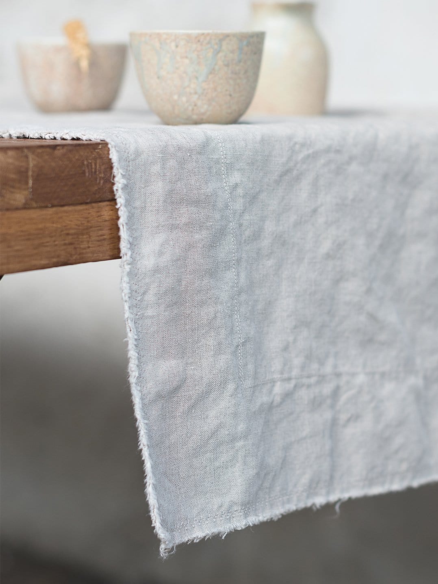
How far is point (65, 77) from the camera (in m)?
1.455
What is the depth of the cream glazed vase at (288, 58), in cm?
147.1
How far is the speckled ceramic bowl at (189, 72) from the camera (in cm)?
126.3
